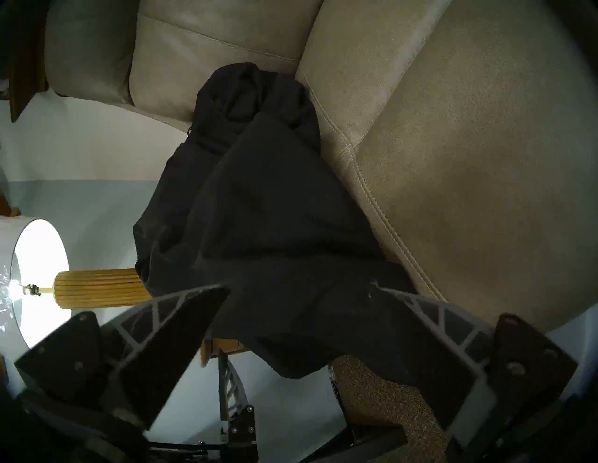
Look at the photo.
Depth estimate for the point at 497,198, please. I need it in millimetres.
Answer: 130 mm
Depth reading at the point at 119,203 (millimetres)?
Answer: 1180 mm
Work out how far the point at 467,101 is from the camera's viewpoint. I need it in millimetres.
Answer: 137 mm
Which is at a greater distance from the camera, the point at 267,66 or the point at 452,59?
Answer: the point at 267,66
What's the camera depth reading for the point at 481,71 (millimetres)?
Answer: 123 mm
